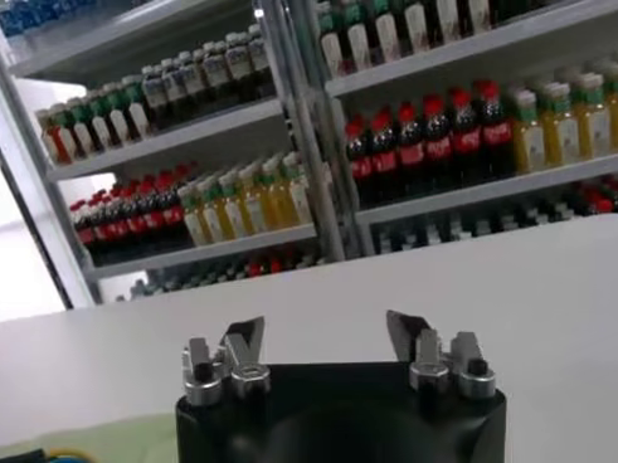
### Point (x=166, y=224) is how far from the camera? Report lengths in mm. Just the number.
1337

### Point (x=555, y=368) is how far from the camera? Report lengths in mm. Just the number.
321

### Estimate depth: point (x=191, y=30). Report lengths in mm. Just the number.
1395

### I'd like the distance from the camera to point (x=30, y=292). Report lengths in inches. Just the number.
97.6

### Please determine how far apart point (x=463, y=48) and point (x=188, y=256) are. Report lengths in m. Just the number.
0.974

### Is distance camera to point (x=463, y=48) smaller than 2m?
Yes.

